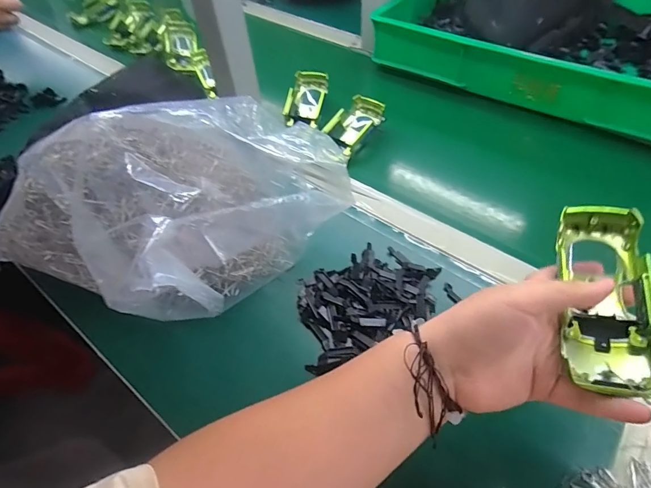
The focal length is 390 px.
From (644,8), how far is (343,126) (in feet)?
1.95

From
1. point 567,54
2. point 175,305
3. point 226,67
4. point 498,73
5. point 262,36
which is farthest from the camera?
point 262,36

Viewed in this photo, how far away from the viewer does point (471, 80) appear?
0.61 meters

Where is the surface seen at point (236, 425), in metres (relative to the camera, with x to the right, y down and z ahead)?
(-0.062, 0.128, 0.278)

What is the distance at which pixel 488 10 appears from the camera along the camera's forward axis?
62.6 centimetres

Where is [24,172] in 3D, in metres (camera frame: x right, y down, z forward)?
(-0.291, -0.069, 0.392)

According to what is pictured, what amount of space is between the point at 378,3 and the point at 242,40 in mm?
317

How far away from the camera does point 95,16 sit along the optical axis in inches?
35.54

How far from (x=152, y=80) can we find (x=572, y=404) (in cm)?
63.1

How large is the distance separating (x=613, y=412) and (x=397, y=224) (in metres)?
0.28

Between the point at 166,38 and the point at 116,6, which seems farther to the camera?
the point at 116,6

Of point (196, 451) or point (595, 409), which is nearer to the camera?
point (595, 409)

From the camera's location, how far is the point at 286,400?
28.1 centimetres

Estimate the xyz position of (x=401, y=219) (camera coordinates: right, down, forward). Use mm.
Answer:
(93, -29, 470)

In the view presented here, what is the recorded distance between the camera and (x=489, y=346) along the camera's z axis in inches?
9.16

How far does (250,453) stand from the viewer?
27.1 centimetres

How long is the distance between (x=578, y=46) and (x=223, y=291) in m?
0.75

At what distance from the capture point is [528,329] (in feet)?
0.75

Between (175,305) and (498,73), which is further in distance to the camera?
(498,73)

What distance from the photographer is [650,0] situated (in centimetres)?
65.9

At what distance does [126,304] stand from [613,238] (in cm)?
37.5

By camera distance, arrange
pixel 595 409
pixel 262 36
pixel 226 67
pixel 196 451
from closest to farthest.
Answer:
pixel 595 409 < pixel 196 451 < pixel 226 67 < pixel 262 36

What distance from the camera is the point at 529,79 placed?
563 millimetres
